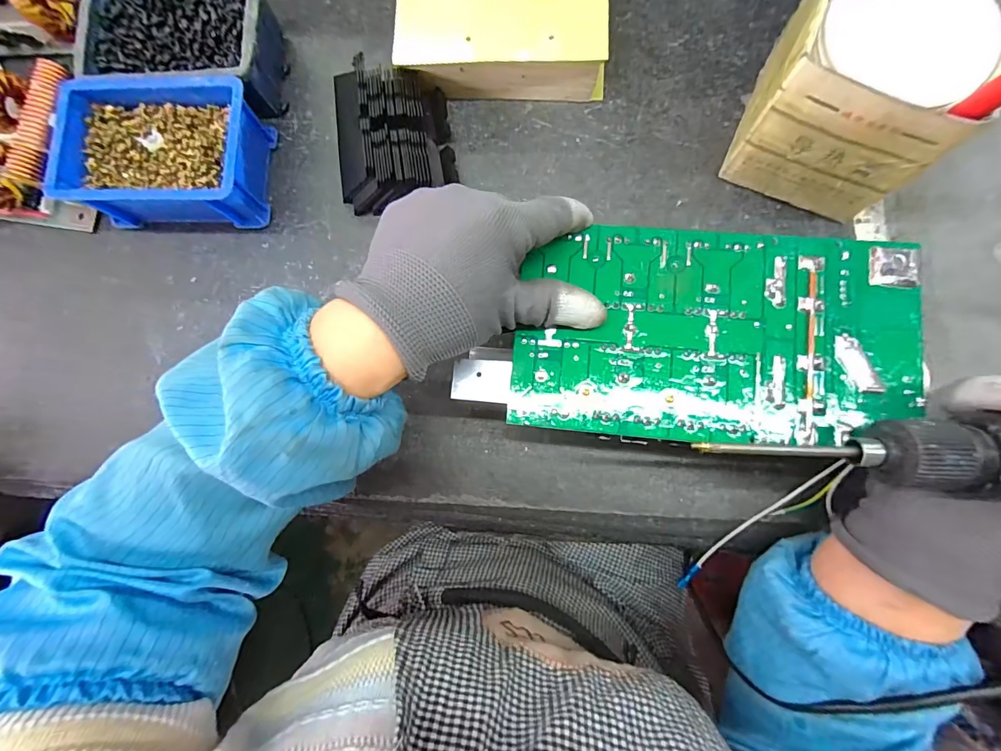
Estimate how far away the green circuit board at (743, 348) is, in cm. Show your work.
Opposite edges: (514, 338), (925, 362)
Actual span ≈ 23.7 cm
Apparent span = √((925 − 514)² + (362 − 338)²) = 412 px
Focal length ≈ 430 px
Distance from the camera = focal length × actual span ÷ apparent span = 430 × 23.7 ÷ 412 = 24.7 cm
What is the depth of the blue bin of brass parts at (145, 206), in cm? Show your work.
Opposite edges: (48, 148), (275, 148)
Actual span ≈ 18.4 cm
Apparent span = 275 − 48 = 227 px
Distance from the camera = focal length × actual span ÷ apparent span = 430 × 18.4 ÷ 227 = 34.9 cm
